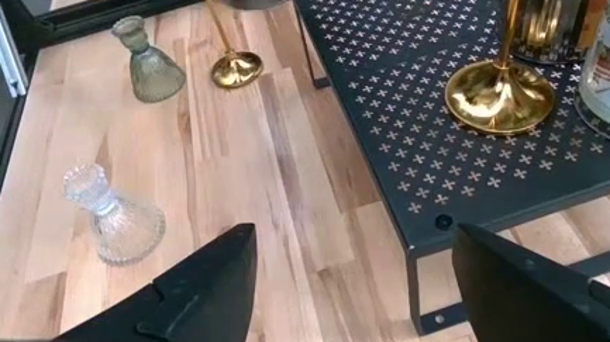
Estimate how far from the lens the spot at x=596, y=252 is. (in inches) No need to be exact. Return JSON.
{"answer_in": 14}
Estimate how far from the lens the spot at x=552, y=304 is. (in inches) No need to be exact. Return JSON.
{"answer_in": 3}
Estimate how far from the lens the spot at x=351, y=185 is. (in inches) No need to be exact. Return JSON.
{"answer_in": 17}
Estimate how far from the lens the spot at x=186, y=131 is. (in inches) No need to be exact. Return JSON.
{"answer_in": 21}
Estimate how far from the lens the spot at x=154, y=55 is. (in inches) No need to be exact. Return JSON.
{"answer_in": 22}
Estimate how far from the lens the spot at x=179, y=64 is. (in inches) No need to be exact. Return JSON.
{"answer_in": 24}
